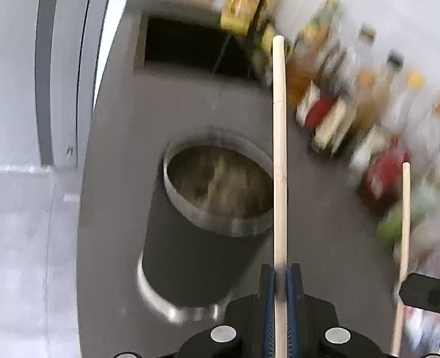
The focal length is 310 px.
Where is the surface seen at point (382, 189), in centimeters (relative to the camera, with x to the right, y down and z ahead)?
(28.2, 1.6, 49.5)

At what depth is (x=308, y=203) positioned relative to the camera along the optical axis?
1.647 feet

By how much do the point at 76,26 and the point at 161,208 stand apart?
1.088 meters

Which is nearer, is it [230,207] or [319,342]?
[319,342]

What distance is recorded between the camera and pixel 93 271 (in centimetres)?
32.3

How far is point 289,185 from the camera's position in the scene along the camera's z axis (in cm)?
52.0

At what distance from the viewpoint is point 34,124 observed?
124.5 centimetres

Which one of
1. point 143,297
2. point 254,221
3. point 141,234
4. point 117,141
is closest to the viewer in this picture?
point 254,221

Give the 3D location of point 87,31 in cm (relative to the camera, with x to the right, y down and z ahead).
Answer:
(-51.9, -54.1, 101.1)

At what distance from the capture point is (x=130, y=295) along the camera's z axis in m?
0.317

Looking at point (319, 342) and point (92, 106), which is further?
point (92, 106)

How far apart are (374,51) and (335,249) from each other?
449 mm

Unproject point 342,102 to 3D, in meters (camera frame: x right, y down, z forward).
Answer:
(0.219, -0.143, 0.532)

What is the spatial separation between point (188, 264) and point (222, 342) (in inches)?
6.55

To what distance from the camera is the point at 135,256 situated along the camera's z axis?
35.3cm

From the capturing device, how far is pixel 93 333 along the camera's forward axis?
0.274 metres

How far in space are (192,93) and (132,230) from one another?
35.8 centimetres

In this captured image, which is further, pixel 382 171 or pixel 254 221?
pixel 382 171

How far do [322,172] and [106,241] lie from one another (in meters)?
0.411

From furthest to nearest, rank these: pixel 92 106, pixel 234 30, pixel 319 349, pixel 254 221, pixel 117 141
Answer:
pixel 92 106
pixel 234 30
pixel 117 141
pixel 254 221
pixel 319 349

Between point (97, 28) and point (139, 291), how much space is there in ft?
3.399

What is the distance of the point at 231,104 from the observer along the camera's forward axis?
0.653 metres

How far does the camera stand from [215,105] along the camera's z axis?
632 mm
